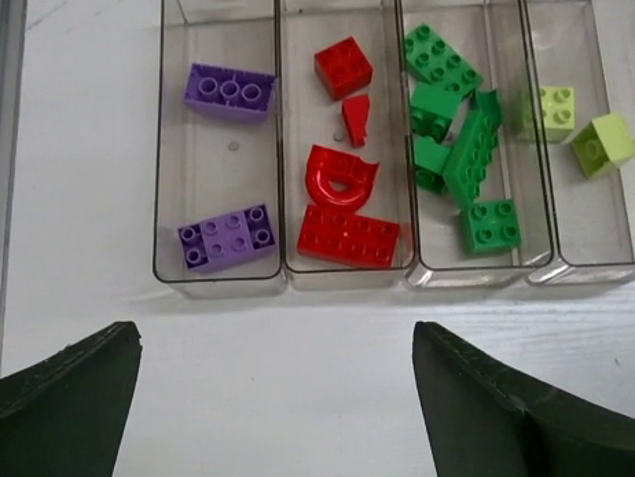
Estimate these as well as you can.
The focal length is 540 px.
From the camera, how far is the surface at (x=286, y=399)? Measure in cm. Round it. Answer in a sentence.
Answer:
From the lens, the surface at (x=286, y=399) is about 35 cm away.
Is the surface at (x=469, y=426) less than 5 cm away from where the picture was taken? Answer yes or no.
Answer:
No.
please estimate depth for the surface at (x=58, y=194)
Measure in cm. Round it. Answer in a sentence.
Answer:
The surface at (x=58, y=194) lies at roughly 40 cm from the camera.
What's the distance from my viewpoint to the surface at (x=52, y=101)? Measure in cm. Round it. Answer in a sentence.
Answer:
The distance from the camera to the surface at (x=52, y=101) comes out to 42 cm.
